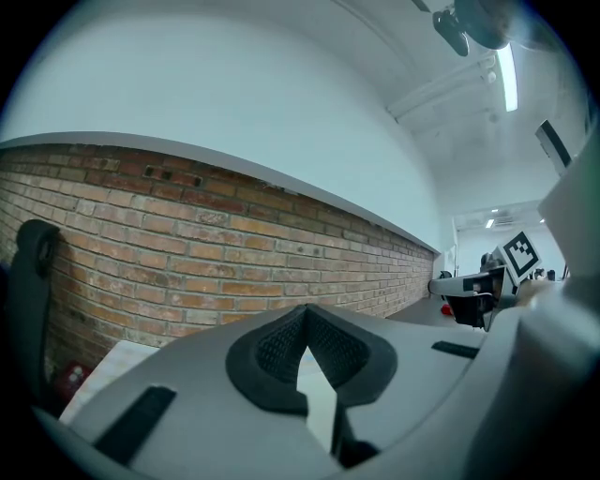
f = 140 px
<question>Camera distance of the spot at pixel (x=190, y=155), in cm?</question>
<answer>About 34.2 centimeters.</answer>
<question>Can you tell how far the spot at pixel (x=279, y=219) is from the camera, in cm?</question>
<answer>About 57.1 centimeters.</answer>
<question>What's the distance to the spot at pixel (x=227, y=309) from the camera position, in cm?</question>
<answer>About 44.0 centimeters.</answer>
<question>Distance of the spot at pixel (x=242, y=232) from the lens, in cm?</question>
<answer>About 49.3 centimeters.</answer>
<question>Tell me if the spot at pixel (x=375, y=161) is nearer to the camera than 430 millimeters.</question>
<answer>No.</answer>
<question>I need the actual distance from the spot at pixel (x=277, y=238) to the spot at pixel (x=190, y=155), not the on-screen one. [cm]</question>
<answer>About 42.6 centimeters.</answer>
